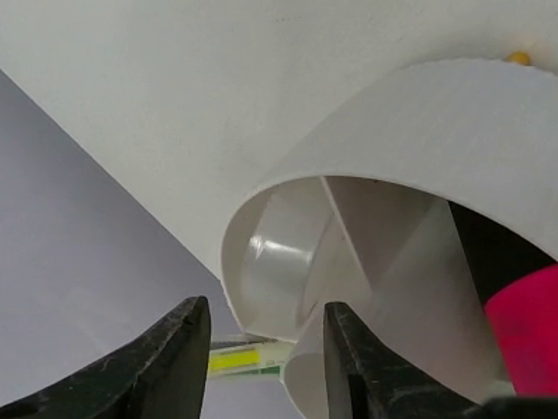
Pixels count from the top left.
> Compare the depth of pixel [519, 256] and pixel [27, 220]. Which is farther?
That would be pixel [27, 220].
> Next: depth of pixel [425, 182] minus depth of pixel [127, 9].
About -165 mm.
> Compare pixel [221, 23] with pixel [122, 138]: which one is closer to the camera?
Pixel [221, 23] is closer.
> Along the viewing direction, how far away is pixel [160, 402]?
94 mm.
